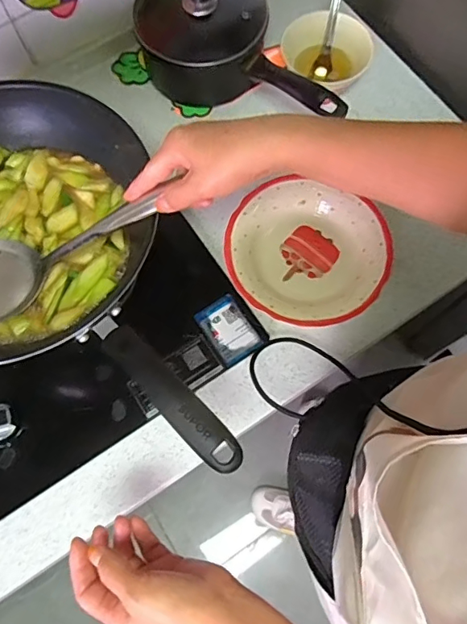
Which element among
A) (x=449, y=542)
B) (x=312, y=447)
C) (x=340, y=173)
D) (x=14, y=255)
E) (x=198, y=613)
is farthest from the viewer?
(x=14, y=255)

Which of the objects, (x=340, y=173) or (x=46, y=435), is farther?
(x=46, y=435)

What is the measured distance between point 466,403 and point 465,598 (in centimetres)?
10.6

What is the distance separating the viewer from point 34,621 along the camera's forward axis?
130.6 centimetres

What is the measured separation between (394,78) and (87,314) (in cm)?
58.4

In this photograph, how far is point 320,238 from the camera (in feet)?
2.149

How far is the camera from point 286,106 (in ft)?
2.414

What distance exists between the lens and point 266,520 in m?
1.244

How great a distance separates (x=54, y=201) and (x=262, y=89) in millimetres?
358

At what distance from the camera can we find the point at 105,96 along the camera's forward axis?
0.725m

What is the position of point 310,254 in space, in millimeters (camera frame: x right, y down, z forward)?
(102, -77, 648)

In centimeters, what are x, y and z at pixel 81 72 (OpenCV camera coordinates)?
(-23.2, -36.6, 74.2)

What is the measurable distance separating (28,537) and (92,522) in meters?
0.073

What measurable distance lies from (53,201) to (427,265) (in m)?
0.481

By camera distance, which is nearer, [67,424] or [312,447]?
[312,447]

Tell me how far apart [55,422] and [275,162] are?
0.548m

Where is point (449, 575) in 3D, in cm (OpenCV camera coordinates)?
(11.1, 13.5, 25.1)

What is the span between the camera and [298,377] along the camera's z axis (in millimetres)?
608

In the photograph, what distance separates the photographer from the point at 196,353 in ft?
1.995

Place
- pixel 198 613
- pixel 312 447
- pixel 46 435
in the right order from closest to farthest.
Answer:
1. pixel 198 613
2. pixel 312 447
3. pixel 46 435

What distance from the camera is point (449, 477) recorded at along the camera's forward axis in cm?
28.0

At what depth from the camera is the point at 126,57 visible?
2.487ft

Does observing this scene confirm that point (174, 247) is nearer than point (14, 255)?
No
